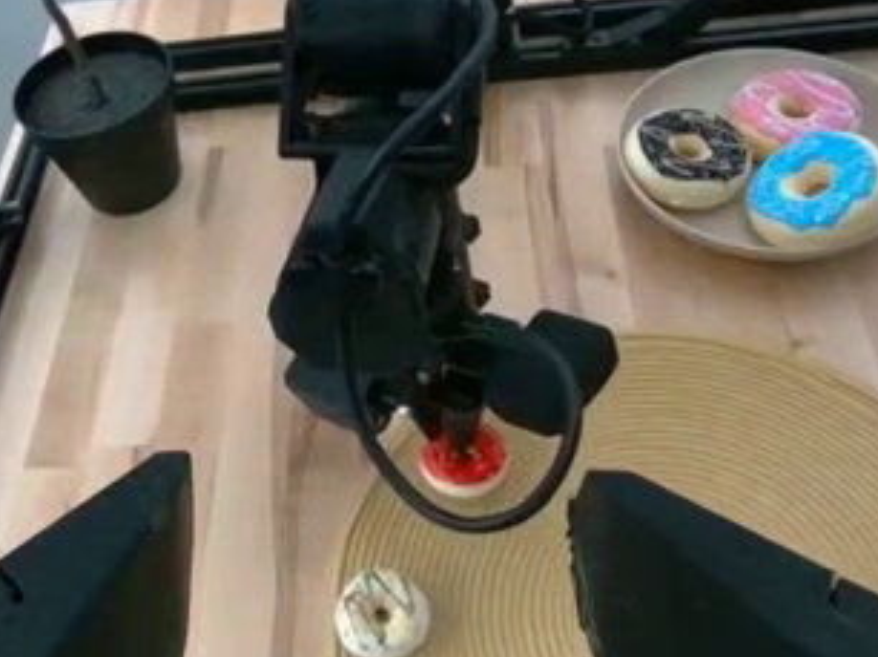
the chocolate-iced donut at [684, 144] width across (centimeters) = 8.0
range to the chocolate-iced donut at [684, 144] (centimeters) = 62.9
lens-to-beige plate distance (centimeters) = 67.4
